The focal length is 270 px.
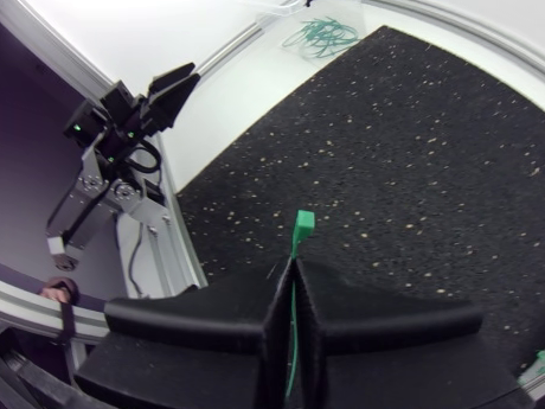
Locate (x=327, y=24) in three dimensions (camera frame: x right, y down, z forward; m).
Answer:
(0.110, -0.383, 0.472)

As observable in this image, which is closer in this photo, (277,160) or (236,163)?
(277,160)

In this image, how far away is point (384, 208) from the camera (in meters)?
0.327

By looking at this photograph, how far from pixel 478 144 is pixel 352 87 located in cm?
24.1

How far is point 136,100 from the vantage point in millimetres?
355

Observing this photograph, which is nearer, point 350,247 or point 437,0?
point 350,247

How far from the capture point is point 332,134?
41.3cm

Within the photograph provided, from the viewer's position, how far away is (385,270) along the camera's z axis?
29.8 centimetres

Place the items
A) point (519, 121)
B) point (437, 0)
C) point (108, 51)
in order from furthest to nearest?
point (108, 51) > point (437, 0) > point (519, 121)

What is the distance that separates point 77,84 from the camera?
0.533m

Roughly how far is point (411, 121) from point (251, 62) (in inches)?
18.91

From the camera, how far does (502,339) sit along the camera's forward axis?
0.190 m

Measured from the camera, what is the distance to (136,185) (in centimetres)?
43.6

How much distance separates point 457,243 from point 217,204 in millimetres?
384

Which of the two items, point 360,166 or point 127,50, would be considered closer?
point 360,166

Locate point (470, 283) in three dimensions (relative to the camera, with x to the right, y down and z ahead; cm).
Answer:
(22.4, 9.6, 23.8)

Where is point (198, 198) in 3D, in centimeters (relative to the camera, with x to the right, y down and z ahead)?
(-14.3, -1.0, 50.7)

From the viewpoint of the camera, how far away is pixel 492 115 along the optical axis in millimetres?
284

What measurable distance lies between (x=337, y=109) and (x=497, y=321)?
40.0 centimetres

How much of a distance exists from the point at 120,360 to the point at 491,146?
41.6 centimetres

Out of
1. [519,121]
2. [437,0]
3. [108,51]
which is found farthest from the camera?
[108,51]

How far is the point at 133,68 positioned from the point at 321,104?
1.878 ft

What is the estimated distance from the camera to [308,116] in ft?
1.485
